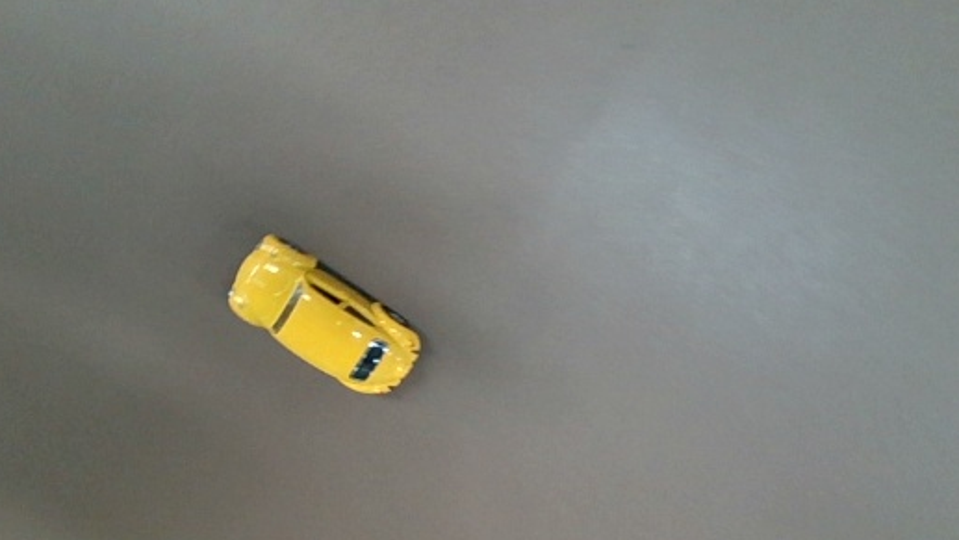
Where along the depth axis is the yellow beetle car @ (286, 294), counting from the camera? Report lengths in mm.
Its depth is about 360 mm.
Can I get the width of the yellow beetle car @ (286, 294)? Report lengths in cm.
4.6 cm, roughly.
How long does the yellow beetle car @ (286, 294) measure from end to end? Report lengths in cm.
10.1 cm.
